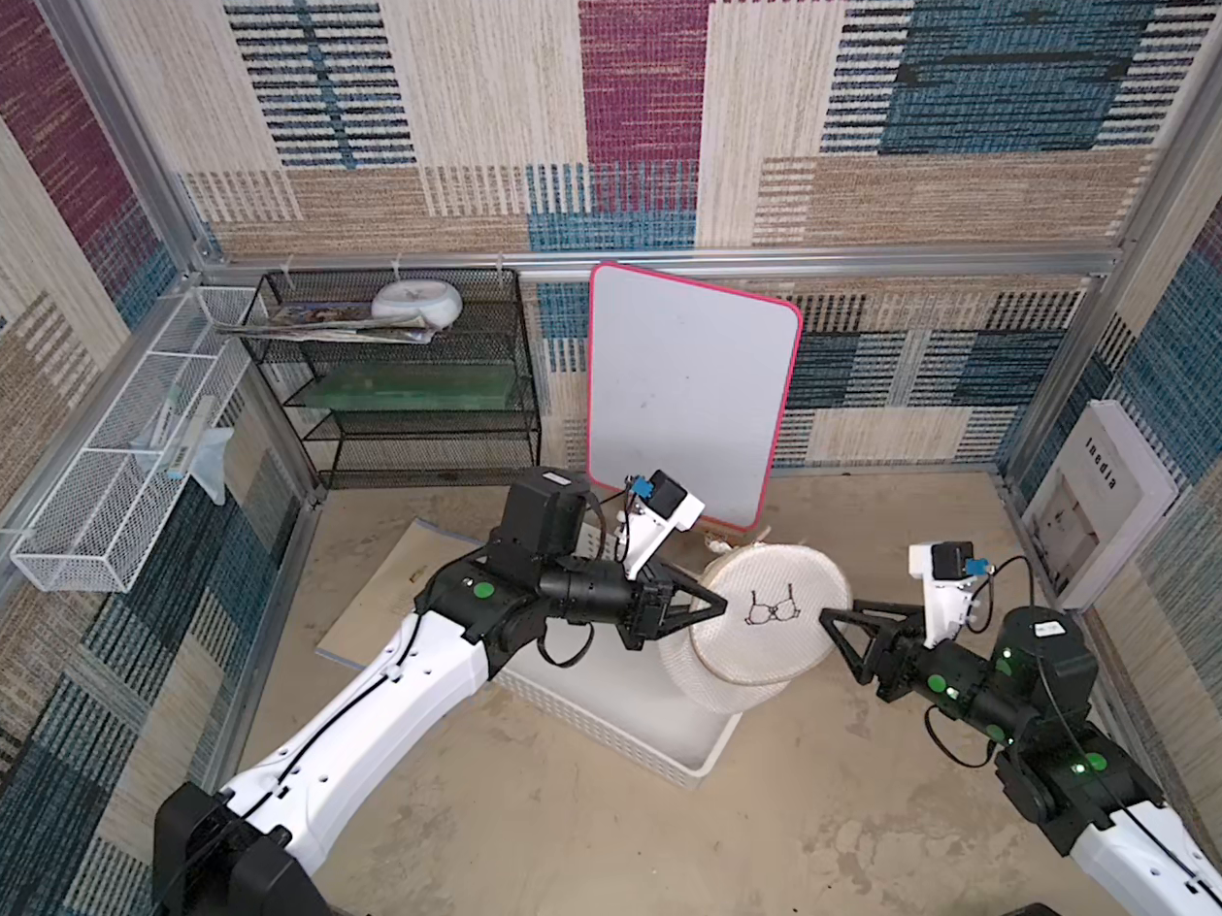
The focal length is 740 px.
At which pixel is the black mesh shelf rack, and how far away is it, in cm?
(390, 385), 101.4 cm
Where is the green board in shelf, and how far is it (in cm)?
(338, 387), 100.5 cm
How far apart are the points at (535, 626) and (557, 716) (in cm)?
38.7
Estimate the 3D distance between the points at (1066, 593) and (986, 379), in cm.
34.4
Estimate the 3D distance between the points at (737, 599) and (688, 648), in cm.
7.0
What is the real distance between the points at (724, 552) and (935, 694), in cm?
22.1
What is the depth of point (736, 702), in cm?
77.7
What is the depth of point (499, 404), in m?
0.957
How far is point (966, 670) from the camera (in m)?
0.629
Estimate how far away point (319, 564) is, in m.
1.131
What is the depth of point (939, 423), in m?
1.204
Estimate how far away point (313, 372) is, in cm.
106.8
